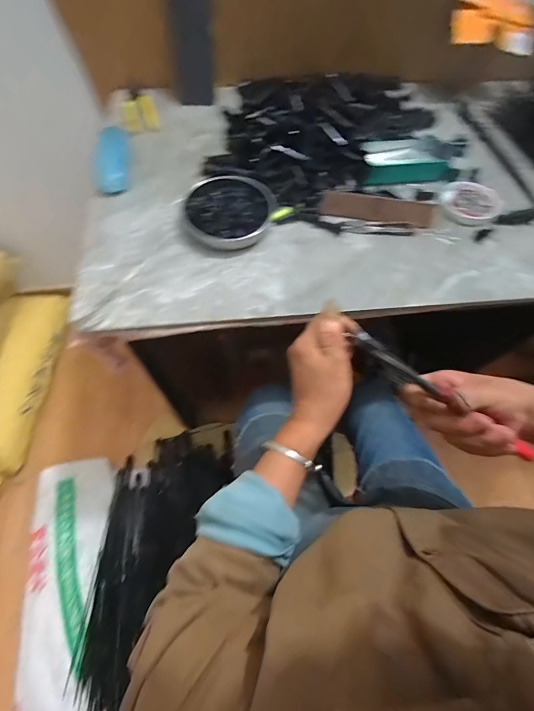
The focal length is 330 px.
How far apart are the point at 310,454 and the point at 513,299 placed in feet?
1.394

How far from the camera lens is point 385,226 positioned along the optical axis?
0.541m

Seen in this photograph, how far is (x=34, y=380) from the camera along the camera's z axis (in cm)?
116.6

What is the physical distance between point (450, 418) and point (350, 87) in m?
0.700

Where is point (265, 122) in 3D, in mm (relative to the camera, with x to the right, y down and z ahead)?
(-4, -427, 601)

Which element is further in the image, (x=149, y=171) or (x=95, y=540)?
(x=95, y=540)

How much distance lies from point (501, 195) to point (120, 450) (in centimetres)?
125.8

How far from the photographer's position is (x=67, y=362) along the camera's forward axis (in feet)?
4.100

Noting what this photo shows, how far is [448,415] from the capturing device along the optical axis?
12.40 inches

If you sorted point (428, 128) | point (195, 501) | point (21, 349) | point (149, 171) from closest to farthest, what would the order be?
point (149, 171), point (428, 128), point (195, 501), point (21, 349)

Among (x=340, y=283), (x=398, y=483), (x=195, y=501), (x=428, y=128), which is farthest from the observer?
(x=195, y=501)

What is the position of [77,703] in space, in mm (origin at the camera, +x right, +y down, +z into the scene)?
(-481, 883, 834)

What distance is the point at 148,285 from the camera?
477mm

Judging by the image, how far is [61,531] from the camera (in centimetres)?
99.4

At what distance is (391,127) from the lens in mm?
694

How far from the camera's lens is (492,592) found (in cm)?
20.2

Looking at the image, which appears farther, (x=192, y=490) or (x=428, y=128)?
(x=192, y=490)

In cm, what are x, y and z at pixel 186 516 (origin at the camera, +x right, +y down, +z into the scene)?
(-23.5, 46.9, 95.4)

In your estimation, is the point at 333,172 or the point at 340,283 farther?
the point at 333,172

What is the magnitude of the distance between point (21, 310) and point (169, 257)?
1.020m

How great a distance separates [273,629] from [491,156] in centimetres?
85.1

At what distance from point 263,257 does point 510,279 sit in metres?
0.389

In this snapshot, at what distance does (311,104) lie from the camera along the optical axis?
2.010 feet
